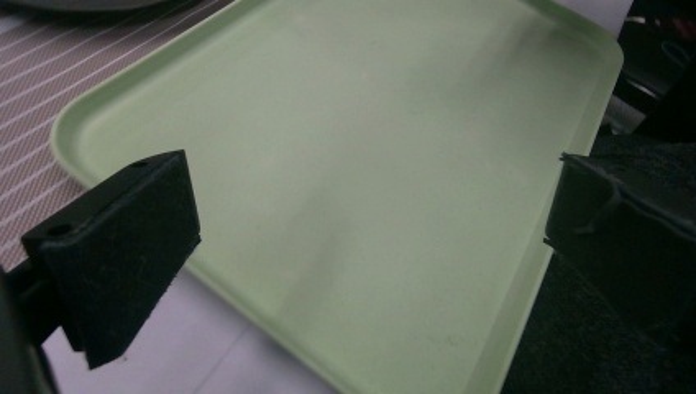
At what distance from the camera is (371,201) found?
0.212m

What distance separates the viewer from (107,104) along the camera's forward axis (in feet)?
0.681

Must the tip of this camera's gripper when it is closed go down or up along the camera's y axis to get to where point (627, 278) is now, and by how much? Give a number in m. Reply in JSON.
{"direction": "down", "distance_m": 0.020}

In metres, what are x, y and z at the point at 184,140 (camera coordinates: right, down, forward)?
(-0.096, -0.033, 0.209)

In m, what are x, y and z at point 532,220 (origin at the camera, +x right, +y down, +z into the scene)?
(0.117, 0.015, 0.226)

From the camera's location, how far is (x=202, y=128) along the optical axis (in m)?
0.215

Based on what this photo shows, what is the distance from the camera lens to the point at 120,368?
15.3 cm

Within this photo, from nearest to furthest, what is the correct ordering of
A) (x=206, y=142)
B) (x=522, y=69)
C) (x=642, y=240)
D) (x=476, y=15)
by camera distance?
(x=642, y=240) < (x=206, y=142) < (x=522, y=69) < (x=476, y=15)

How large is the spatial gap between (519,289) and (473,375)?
0.181ft

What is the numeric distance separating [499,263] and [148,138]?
21.6 centimetres

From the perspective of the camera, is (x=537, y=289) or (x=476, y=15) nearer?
(x=537, y=289)

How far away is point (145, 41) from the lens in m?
0.240

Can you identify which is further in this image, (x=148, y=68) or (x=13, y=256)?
(x=148, y=68)

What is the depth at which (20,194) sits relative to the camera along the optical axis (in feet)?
0.591

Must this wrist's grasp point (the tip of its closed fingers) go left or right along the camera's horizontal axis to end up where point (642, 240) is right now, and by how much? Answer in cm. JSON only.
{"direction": "right", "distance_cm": 4.7}

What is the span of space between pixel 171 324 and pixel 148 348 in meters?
0.013

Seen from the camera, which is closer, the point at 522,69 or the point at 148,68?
the point at 148,68

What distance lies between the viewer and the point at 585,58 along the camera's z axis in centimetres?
32.0

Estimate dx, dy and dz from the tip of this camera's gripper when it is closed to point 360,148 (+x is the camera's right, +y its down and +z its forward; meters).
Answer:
(0.003, -0.027, 0.121)

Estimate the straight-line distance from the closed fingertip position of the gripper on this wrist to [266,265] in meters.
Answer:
0.097

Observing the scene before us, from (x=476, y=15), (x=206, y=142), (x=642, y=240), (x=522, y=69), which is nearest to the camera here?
(x=642, y=240)

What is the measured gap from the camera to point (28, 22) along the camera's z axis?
9.06 inches

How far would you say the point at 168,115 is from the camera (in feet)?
0.703

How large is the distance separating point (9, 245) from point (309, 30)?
224mm

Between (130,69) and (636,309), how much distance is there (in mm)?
255

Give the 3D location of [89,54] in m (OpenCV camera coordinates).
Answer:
(-0.166, -0.092, 0.227)

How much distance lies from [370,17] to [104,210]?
28.1 centimetres
